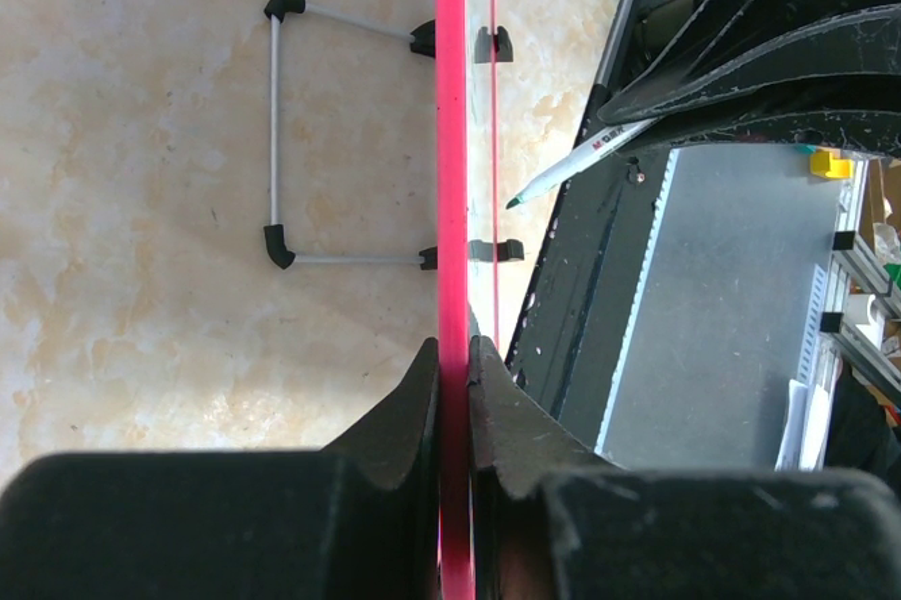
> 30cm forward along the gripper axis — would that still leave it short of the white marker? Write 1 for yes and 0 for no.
0
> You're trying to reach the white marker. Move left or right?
right
